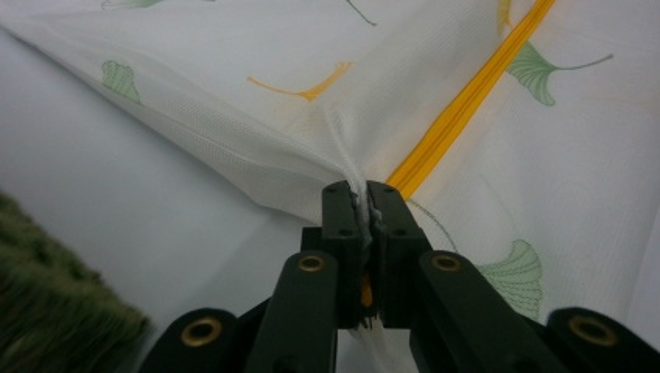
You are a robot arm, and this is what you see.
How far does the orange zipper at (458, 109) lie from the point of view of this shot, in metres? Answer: About 0.170 metres from the camera.
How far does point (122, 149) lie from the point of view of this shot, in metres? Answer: About 0.150 metres from the camera.
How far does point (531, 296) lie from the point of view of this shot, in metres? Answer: About 0.104 metres from the camera.
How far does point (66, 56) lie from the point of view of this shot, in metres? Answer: About 0.170 metres from the camera.
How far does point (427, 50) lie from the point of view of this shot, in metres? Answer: About 0.172 metres from the camera.
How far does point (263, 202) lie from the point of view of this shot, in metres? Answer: About 0.122 metres from the camera.
